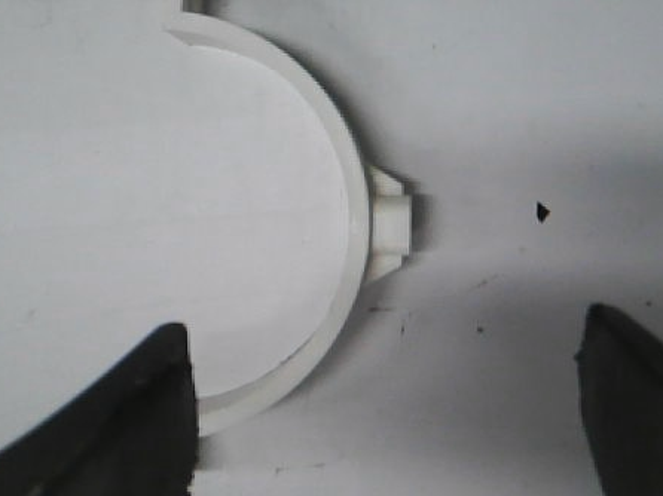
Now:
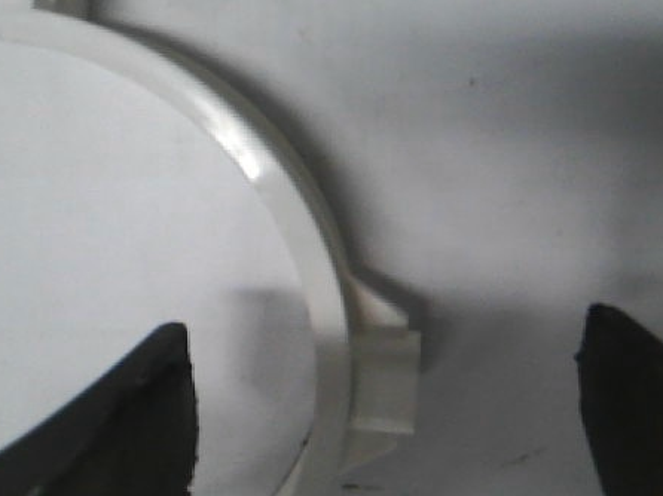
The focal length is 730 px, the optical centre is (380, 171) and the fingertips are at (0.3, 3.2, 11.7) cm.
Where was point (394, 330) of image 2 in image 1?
[395, 192]
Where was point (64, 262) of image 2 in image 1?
[187, 173]
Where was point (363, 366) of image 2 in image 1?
[376, 212]
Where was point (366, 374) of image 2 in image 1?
[379, 214]
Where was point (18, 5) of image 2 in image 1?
[173, 9]
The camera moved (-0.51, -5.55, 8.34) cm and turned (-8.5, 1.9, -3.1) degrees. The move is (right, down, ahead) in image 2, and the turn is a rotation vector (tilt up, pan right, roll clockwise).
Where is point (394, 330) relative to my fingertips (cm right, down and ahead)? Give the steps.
Same point in image 1: (395, 192)
Lens distortion: small
Without the rotation = (395, 192) rotated by (8.5, -1.9, 3.1) degrees = (373, 83)
Shift in y = 83 - 330 = -247 px
Pixels from centre = 83 - 171 = -88 px
Depth = (focal length * move down - pixels from centre * move ahead) / shift = (730 * (-5.55) - (-88) * 8.34) / (-247) = (-4051.5 - (-733.92)) / (-247) = -3317.58 / (-247) = 13.4 cm
Right of the camera = (x - centre x) * depth / focal length = (394 - 380) * 13.4 / 730 = 0.3 cm
Down from the camera = (y - centre y) * depth / focal length = (330 - 171) * 13.4 / 730 = 2.9 cm
From the fingertips = (right, down, depth) - fingertips = (0.3, 2.9, 13.4) - (0.3, 3.2, 11.7) = (0.0, -0.3, 1.7) cm
Between the fingers? no
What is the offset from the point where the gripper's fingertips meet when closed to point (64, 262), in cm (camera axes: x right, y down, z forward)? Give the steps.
Same point in image 1: (187, 173)
Lens distortion: small
Without the rotation = (187, 173) rotated by (8.5, -1.9, 3.1) degrees = (162, 52)
Shift in y = 52 - 262 = -210 px
Pixels from centre = 52 - 171 = -119 px
Depth = (focal length * move down - pixels from centre * move ahead) / shift = (730 * (-5.55) - (-119) * 8.34) / (-210) = (-4051.5 - (-992.46)) / (-210) = -3059.04 / (-210) = 14.6 cm
Right of the camera = (x - centre x) * depth / focal length = (64 - 380) * 14.6 / 730 = -6.3 cm
Down from the camera = (y - centre y) * depth / focal length = (262 - 171) * 14.6 / 730 = 1.8 cm
From the fingertips = (right, down, depth) - fingertips = (-6.3, 1.8, 14.6) - (0.3, 3.2, 11.7) = (-6.6, -1.4, 2.9) cm
Between the fingers? no
